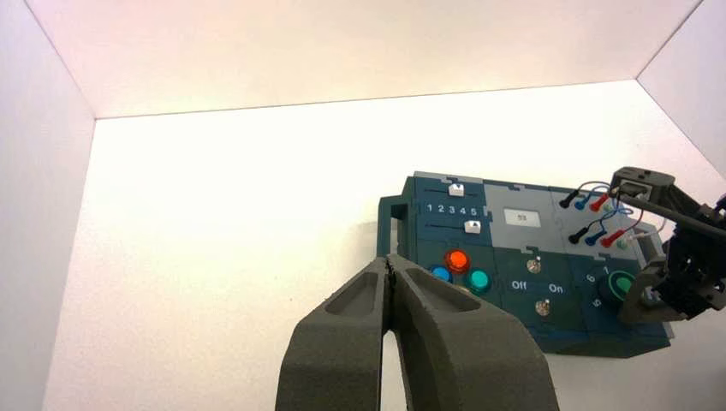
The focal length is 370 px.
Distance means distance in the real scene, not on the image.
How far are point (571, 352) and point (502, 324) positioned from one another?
0.48 m

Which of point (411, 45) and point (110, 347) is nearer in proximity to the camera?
point (110, 347)

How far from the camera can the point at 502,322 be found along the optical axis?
0.262ft

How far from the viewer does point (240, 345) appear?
1.506 ft

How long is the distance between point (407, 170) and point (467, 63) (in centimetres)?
25.1

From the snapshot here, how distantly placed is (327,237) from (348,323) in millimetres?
470

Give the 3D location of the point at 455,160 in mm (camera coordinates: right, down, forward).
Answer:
(165, -83, 657)

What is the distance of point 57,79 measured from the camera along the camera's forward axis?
51.4 cm

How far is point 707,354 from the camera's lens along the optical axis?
0.51m

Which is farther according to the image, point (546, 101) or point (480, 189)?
point (546, 101)

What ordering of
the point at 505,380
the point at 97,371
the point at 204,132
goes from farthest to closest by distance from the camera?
1. the point at 204,132
2. the point at 97,371
3. the point at 505,380

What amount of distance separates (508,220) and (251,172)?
39.6 cm

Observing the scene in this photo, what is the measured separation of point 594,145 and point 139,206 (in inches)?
31.81

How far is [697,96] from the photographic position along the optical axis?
0.73m

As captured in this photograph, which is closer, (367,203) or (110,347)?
(110,347)

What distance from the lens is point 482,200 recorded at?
50.9cm

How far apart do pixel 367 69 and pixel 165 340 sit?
0.52m

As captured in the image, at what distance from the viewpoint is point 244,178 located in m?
0.59

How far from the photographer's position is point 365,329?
0.265 ft

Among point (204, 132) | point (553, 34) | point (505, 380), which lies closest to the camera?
point (505, 380)

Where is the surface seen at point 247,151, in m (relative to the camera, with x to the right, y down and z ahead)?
(-0.191, -0.095, 0.623)

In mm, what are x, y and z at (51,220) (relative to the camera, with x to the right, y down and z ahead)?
(-391, 16, 463)

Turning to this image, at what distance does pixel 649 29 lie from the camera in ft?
2.39
